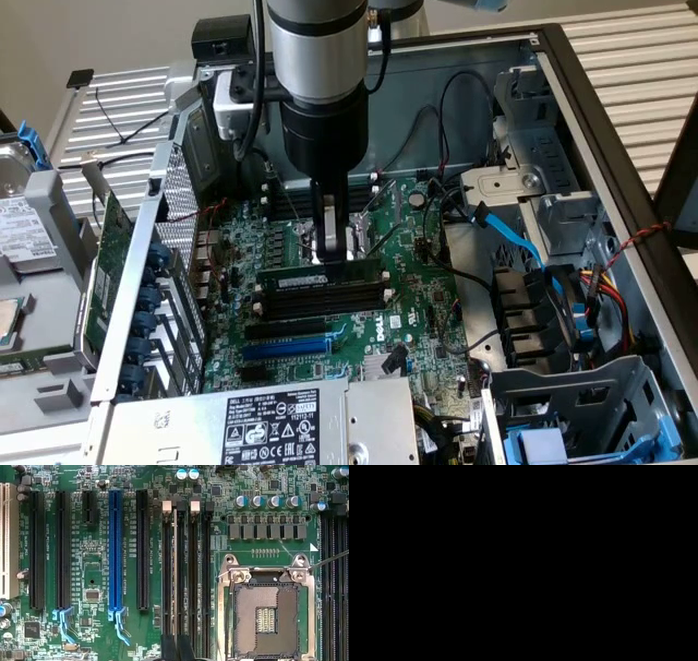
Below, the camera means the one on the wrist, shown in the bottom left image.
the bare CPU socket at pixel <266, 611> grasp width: 4.8 cm
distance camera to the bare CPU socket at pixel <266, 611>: 20.6 cm
